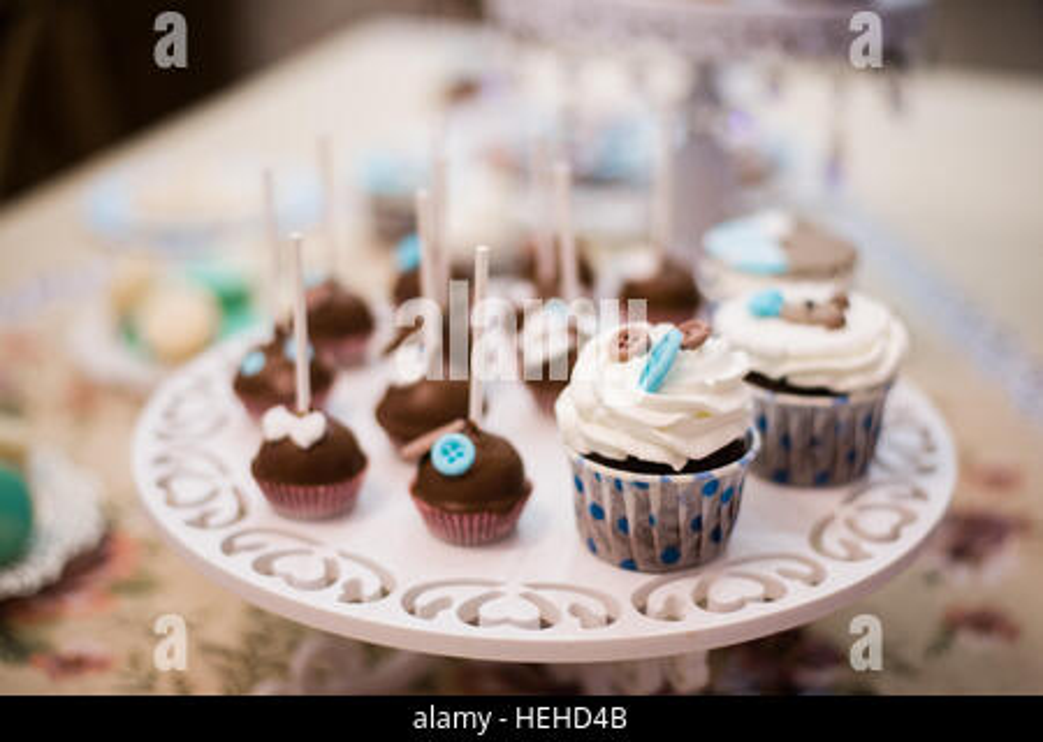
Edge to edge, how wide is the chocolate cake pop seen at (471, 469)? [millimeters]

37 millimetres

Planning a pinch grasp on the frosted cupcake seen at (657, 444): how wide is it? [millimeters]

66 millimetres

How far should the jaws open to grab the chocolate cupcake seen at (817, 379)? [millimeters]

75 millimetres

